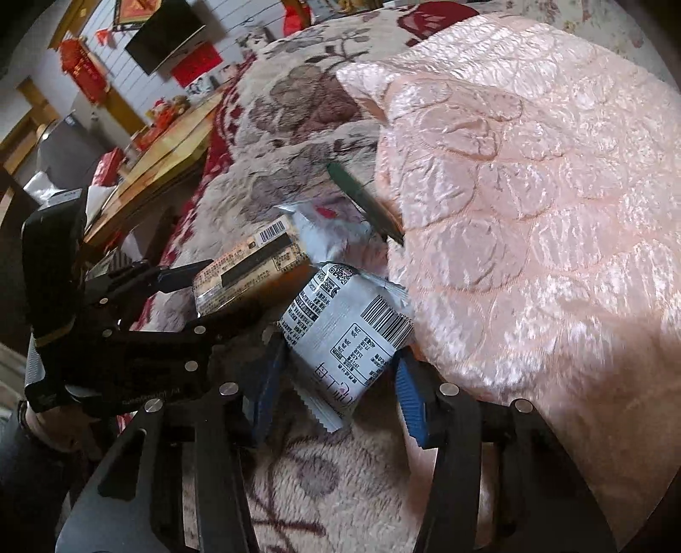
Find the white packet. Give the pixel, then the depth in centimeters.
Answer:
[349, 336], 10.3 centimeters

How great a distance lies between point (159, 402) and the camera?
6.4cm

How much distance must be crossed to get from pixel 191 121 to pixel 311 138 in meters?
0.761

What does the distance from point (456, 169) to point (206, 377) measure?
0.497ft

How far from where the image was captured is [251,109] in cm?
32.7

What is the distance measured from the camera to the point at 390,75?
10.8 centimetres

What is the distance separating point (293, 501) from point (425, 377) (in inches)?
4.42

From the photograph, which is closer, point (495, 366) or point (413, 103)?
point (495, 366)

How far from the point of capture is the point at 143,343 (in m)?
0.110

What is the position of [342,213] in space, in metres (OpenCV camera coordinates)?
(0.003, -0.044, 0.172)

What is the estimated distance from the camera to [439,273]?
3.46 inches

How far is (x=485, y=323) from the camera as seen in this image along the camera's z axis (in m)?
0.076

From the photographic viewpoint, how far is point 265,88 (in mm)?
312

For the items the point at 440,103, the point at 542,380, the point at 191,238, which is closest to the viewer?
the point at 542,380

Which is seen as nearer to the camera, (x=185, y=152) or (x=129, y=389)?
(x=129, y=389)

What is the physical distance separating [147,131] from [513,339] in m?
2.711

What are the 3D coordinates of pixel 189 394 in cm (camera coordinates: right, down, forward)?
(-7.5, 5.8, 10.8)

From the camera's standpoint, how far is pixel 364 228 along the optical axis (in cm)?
16.0
